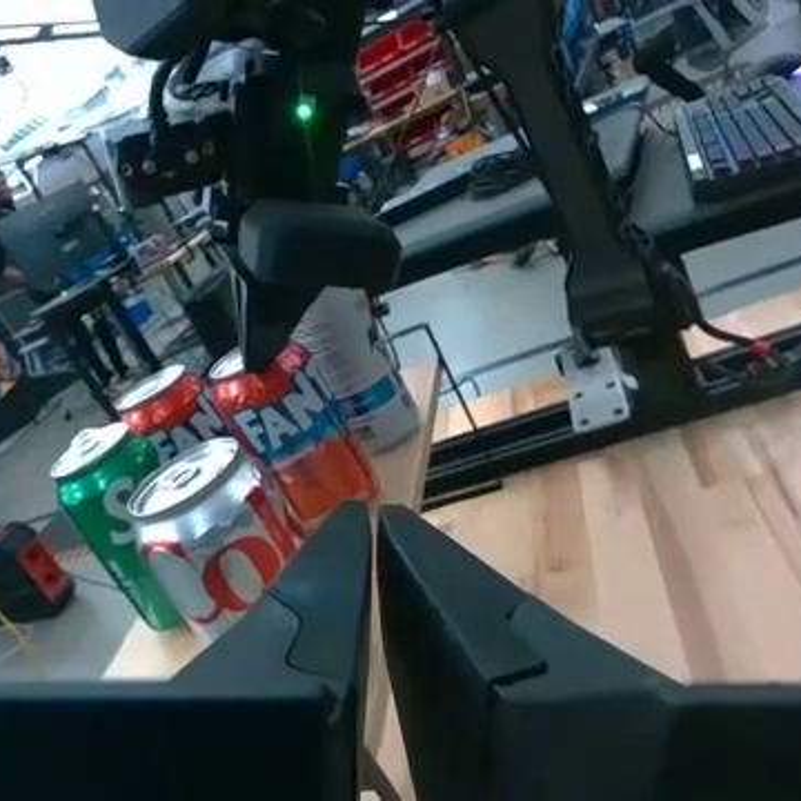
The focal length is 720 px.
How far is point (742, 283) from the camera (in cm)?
235.2
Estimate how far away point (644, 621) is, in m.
0.47
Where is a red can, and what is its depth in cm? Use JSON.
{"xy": [170, 412], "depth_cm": 47.0}
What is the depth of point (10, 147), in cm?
469.5
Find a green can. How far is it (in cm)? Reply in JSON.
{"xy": [105, 463], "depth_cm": 40.5}
